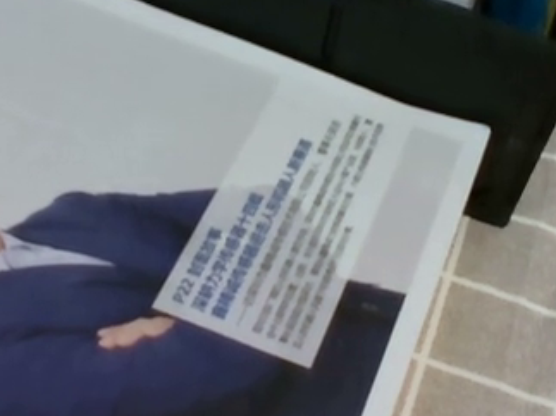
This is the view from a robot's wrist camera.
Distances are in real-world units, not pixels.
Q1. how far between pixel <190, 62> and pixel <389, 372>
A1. 13.7 centimeters.

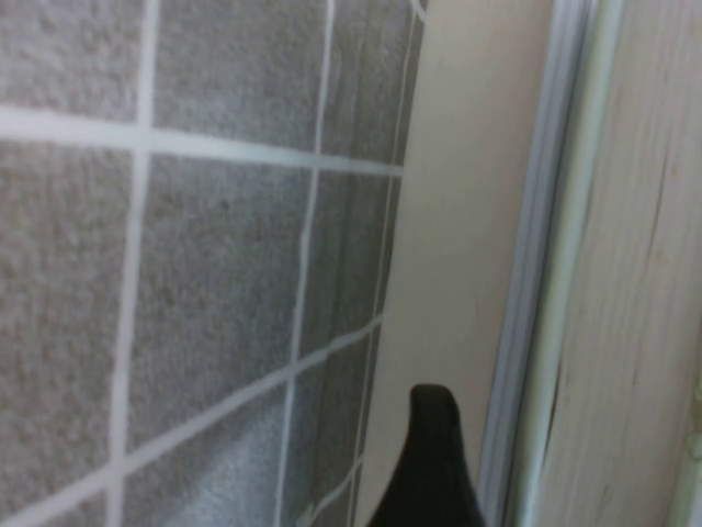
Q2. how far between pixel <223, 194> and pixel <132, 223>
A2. 1.9 centimeters.

